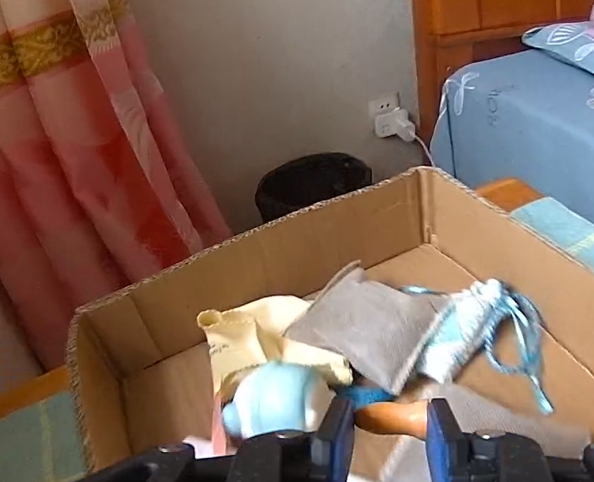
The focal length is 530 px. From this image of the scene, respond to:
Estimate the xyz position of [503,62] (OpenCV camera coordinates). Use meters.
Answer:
(0.445, -0.411, 1.076)

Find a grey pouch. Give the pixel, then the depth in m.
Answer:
(376, 337), 0.282 m

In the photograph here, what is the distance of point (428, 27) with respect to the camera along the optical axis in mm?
1054

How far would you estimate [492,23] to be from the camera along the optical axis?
1.06 m

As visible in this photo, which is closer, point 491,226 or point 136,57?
point 491,226

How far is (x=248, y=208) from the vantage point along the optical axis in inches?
49.86

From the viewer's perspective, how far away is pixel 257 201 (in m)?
1.14

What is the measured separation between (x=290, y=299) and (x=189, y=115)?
2.860 feet

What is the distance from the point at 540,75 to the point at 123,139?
822mm

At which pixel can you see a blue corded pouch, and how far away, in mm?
(469, 330), 274 mm

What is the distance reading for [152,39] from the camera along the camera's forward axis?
1.01 metres

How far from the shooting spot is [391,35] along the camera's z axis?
3.965 feet

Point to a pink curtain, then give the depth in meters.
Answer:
(42, 106), 0.624 meters

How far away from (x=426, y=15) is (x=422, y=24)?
3.2 centimetres

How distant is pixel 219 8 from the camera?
3.400ft

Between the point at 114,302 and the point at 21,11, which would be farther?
the point at 21,11

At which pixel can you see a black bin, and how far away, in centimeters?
(312,184), 124.0 centimeters

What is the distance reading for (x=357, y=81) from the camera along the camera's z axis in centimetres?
123.9

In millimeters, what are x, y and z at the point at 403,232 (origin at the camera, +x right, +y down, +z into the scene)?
(75, -6, 374)

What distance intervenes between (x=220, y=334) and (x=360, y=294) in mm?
90

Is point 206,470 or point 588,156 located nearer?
point 206,470
